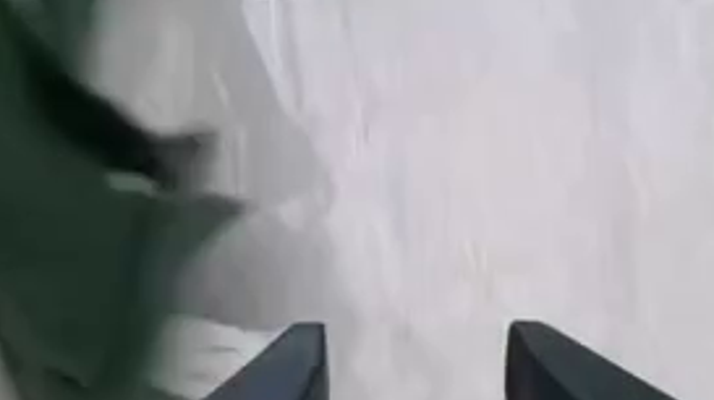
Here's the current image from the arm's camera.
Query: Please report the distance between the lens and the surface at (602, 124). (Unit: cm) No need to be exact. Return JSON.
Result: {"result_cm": 38}
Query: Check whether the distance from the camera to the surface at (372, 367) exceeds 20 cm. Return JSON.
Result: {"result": true}
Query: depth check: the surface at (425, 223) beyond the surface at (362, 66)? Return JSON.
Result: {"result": false}
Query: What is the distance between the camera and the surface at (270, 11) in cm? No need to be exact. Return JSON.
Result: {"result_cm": 50}
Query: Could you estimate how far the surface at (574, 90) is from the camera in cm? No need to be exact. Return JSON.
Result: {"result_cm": 39}
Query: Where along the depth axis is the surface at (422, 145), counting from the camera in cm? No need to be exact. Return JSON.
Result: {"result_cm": 40}
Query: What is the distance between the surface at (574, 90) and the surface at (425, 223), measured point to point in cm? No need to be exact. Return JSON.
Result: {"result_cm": 10}
